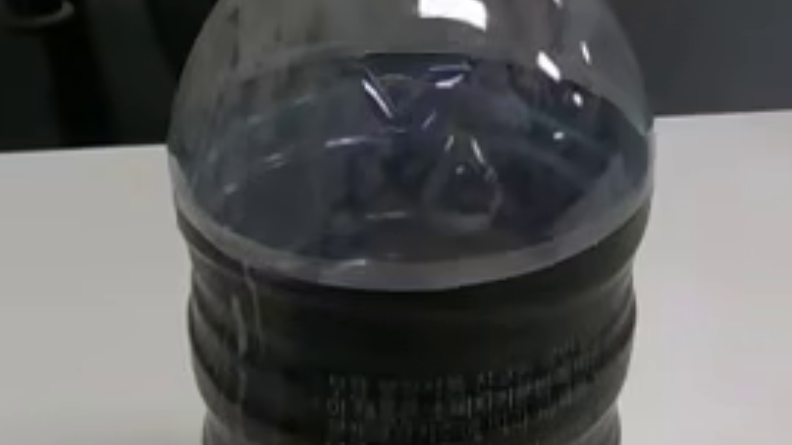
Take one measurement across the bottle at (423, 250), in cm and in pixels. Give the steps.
Physical size ≈ 5.9 cm
Edges: (189, 250), (634, 250)
Size in pixels = 634 - 189 = 445 px
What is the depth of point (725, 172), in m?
0.410
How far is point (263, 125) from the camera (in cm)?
14.0
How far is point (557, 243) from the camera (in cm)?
14.2
